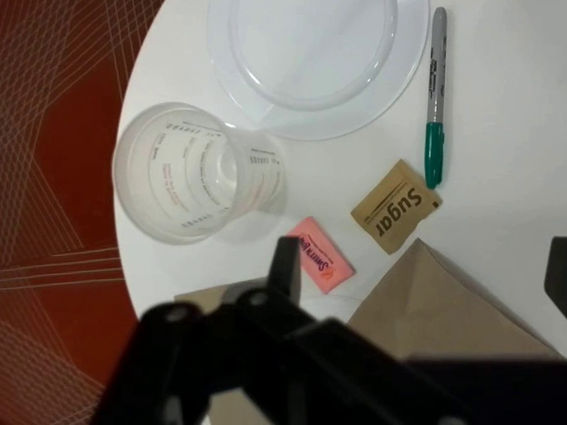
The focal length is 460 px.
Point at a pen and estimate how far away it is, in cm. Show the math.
Pixel: (434, 136)
Endpoints: (431, 188), (442, 7)
Size in pixels = sqrt((442 - 431)**2 + (188 - 7)**2) = 181 px
Actual size ~ 13.7 cm
Distance from the camera = focal length * actual size / size in pixels = 460 * 13.7 / 181 = 34.8 cm
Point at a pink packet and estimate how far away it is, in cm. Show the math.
Pixel: (328, 269)
Endpoints: (295, 227), (339, 283)
Size in pixels = sqrt((339 - 295)**2 + (283 - 227)**2) = 71 px
Actual size ~ 6.1 cm
Distance from the camera = focal length * actual size / size in pixels = 460 * 6.1 / 71 = 39.5 cm
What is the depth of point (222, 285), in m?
0.419
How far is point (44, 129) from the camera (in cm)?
75.8
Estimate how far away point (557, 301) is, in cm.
15.3
